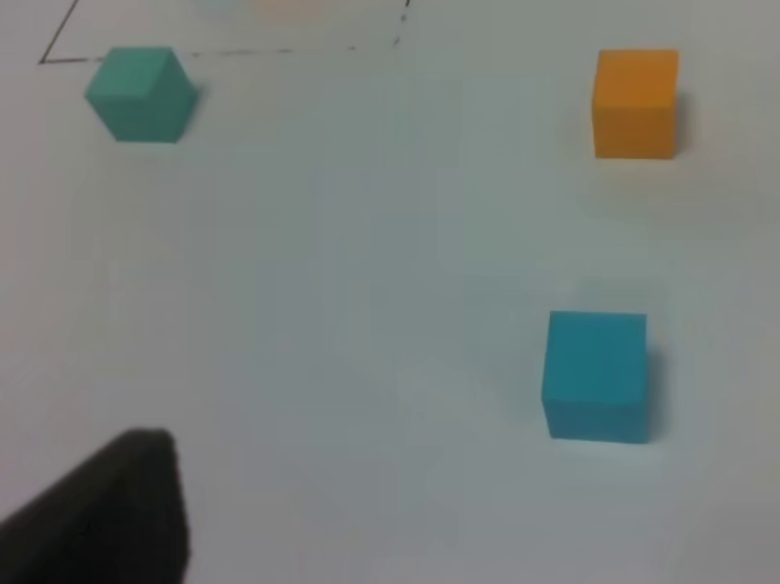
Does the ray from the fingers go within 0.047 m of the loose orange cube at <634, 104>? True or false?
False.
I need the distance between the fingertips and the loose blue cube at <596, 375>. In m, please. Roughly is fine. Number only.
0.24
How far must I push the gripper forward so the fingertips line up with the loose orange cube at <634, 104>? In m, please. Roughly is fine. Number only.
0.33
